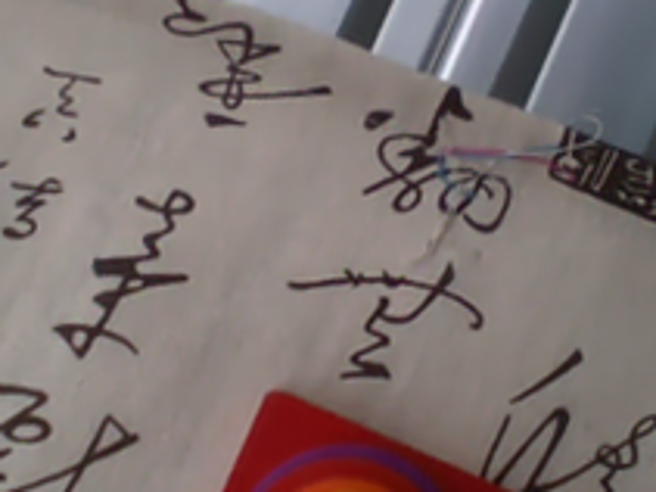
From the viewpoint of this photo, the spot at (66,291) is 32.6 centimetres away.
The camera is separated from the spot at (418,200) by 32.8 centimetres.
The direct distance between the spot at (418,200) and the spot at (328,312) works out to 3.4 centimetres.
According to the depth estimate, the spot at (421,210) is 32.8 centimetres from the camera.
